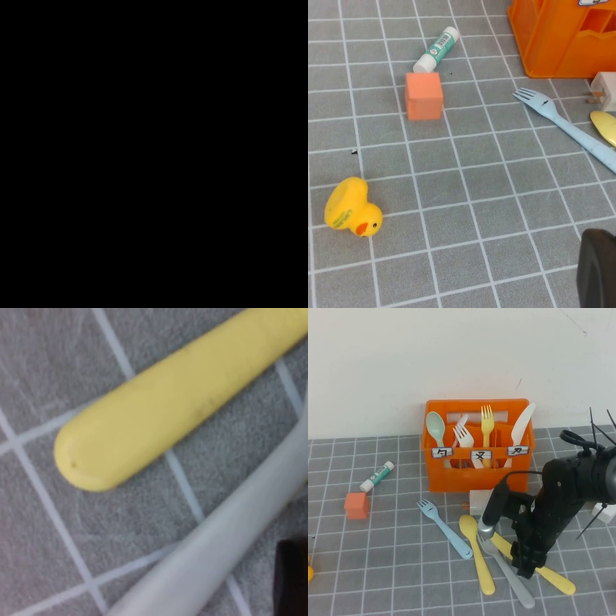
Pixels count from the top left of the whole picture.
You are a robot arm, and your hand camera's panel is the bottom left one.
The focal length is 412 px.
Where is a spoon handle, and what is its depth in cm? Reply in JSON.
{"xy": [189, 405], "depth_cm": 10.9}
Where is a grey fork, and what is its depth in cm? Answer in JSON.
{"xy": [256, 514], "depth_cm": 11.4}
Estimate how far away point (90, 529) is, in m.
0.121
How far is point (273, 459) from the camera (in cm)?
11.2
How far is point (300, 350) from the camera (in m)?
0.113
